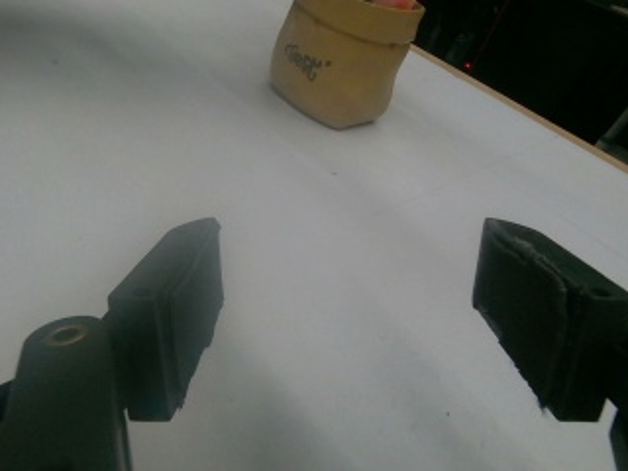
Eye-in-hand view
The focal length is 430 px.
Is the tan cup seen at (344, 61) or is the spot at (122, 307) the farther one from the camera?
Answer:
The farther one is the tan cup seen at (344, 61).
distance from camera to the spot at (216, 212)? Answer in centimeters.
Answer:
Roughly 18.6 cm from the viewpoint.
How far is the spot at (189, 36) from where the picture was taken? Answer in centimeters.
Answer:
Its depth is about 32.9 cm.
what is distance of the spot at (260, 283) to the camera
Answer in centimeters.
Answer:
It's roughly 16.3 cm from the lens.
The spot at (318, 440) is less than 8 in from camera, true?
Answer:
yes
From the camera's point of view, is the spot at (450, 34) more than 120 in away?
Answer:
no
